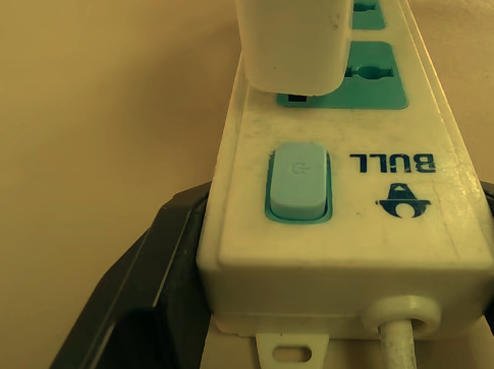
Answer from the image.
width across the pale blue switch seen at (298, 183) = 0.4 inches
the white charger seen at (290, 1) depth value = 2.9 inches
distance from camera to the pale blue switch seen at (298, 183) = 3.1 inches
